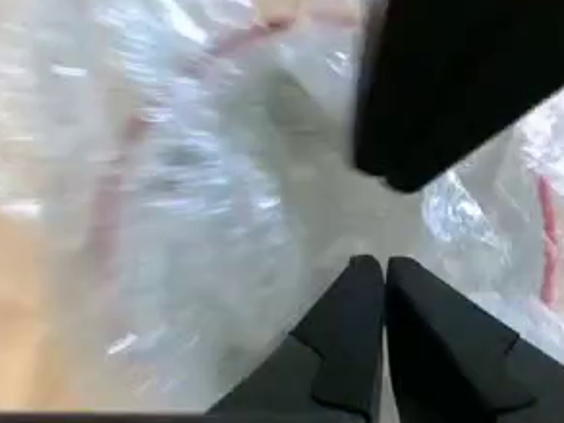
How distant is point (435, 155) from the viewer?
68 millimetres

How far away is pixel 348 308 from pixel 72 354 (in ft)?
0.45

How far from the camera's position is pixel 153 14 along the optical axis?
19.6cm

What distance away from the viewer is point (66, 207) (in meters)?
0.19

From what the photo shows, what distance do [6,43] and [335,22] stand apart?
9.9 centimetres

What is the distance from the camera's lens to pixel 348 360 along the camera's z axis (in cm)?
6.8

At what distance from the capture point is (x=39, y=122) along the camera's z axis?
19.3 centimetres

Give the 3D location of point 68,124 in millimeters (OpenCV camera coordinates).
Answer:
(-64, -26, 195)

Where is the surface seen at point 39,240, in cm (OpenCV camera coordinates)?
(-7.1, 0.8, 19.3)

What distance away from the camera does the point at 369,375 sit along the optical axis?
66 mm

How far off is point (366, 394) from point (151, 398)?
147mm

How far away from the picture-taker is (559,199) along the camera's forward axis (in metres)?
0.21

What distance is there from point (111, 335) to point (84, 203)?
4.0 centimetres

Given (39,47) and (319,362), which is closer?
(319,362)

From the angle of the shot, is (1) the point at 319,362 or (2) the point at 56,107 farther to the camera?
(2) the point at 56,107

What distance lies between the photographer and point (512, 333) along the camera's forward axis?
74mm
